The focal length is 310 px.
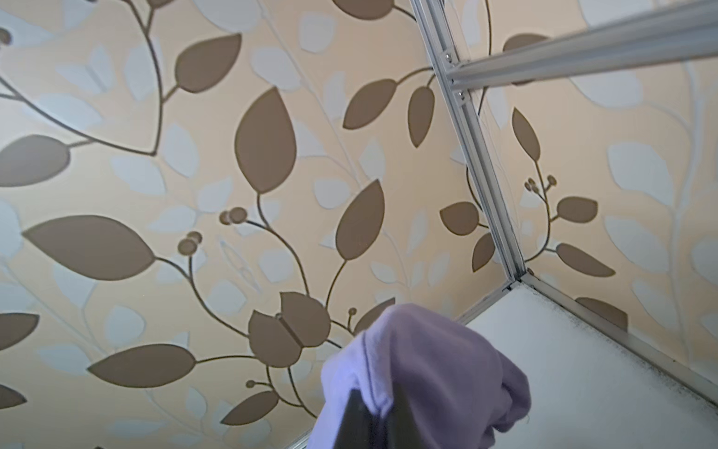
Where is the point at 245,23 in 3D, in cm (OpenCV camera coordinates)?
(-15.8, -26.3, 44.7)

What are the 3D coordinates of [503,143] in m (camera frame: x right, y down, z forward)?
(0.248, -0.130, 0.522)

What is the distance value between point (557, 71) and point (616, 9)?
75 mm

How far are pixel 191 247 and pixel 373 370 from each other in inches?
19.87

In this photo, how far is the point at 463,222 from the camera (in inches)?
25.21

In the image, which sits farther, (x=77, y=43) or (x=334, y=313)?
(x=334, y=313)

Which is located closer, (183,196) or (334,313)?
(183,196)

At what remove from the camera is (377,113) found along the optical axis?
53.1 cm

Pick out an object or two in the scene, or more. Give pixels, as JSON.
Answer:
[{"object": "cloth", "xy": [443, 387]}]

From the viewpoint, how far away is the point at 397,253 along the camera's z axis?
0.622 m

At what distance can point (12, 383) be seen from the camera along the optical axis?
50.9cm

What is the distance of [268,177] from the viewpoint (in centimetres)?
51.4

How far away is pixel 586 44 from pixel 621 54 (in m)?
0.037

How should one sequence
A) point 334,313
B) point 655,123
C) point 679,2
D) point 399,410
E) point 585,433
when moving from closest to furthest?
point 399,410 < point 679,2 < point 655,123 < point 585,433 < point 334,313

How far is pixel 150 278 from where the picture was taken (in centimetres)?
51.3

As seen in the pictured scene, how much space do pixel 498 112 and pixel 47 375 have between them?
814mm

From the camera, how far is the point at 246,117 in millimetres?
481

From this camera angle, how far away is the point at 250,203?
1.701 ft
